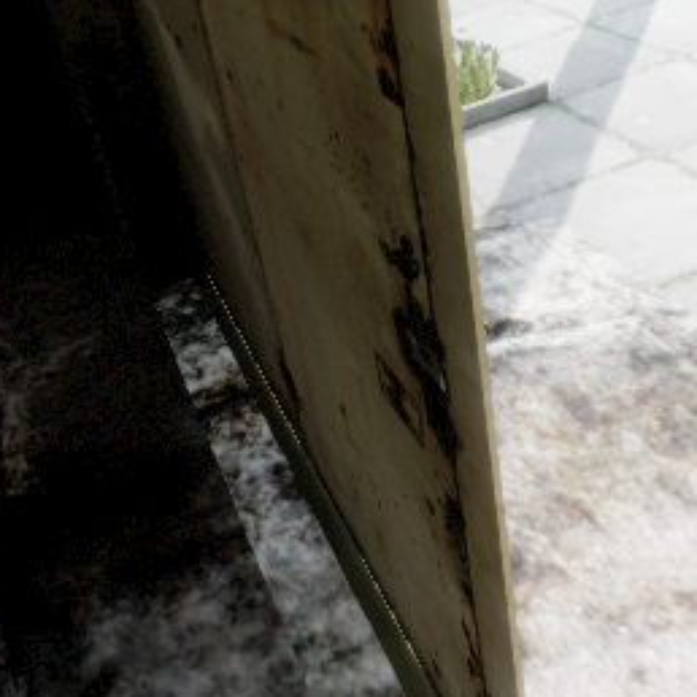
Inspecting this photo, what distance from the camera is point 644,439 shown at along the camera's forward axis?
3.48 metres

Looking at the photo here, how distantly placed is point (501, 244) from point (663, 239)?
0.77 meters

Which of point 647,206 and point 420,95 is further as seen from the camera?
point 647,206

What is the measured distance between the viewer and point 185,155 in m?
3.43

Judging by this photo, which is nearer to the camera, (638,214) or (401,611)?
(401,611)

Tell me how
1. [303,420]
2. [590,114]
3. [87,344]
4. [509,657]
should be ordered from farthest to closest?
[590,114]
[87,344]
[303,420]
[509,657]

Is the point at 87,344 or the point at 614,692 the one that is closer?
the point at 614,692

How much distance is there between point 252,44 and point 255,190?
602 millimetres

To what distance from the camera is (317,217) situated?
1.80m

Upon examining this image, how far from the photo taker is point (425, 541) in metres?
2.00

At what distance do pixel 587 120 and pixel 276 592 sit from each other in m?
4.02

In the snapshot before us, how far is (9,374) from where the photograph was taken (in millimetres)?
3831

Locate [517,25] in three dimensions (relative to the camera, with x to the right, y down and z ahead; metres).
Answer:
(1.37, -2.68, 7.15)

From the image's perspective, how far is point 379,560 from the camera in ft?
8.54

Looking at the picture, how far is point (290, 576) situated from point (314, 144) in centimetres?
166

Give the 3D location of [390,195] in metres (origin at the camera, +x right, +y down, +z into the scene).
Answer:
(0.06, -0.24, 1.34)

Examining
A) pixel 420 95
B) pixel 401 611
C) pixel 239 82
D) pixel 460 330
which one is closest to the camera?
pixel 420 95

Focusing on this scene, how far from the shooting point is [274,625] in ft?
9.03

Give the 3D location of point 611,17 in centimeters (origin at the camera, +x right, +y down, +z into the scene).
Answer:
(203, -263, 695)

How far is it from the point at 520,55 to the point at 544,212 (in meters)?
2.26

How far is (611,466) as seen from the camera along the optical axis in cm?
334

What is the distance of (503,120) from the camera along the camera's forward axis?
5.89 m

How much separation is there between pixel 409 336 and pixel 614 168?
407 cm
